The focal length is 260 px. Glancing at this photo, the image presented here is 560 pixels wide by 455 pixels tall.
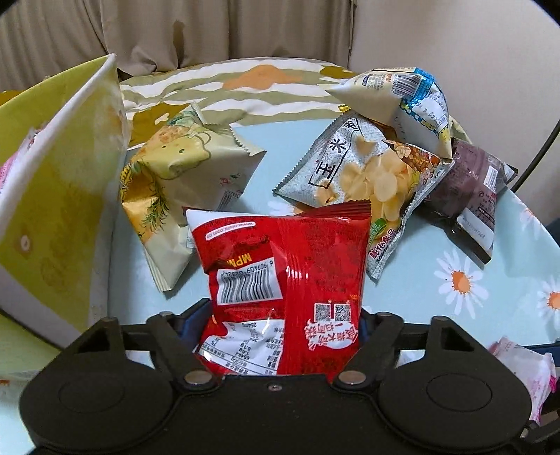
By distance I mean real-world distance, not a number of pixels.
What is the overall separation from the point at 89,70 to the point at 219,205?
254 mm

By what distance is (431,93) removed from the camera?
153 millimetres

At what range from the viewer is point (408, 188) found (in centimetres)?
16.4

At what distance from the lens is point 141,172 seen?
0.142 meters

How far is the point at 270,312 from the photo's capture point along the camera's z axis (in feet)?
0.329

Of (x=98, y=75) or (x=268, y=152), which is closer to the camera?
(x=98, y=75)

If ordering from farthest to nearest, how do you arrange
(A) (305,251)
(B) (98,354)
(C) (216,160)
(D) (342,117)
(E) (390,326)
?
(D) (342,117), (C) (216,160), (A) (305,251), (E) (390,326), (B) (98,354)

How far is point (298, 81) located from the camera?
0.805m

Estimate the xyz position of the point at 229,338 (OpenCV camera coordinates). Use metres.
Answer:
(-0.019, 0.039, 0.102)

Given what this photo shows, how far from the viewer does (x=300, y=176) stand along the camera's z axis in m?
0.208

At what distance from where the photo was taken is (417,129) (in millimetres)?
173

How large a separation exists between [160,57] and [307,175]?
1224 mm

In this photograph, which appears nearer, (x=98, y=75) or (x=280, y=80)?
(x=98, y=75)

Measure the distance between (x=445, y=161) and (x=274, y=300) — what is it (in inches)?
6.70

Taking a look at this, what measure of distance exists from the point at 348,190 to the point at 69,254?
18.5cm

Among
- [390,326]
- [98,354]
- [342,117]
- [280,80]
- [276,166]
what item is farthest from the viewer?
[280,80]

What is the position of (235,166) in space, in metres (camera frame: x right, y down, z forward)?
(-0.023, -0.045, 0.145)

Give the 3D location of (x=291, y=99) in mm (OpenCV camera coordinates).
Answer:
(51, -457, 731)

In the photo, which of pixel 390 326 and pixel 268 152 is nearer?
pixel 390 326

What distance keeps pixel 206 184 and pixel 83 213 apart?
0.085 meters

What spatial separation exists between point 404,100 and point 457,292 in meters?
0.162

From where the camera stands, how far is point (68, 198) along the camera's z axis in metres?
0.113

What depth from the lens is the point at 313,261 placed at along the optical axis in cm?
10.8
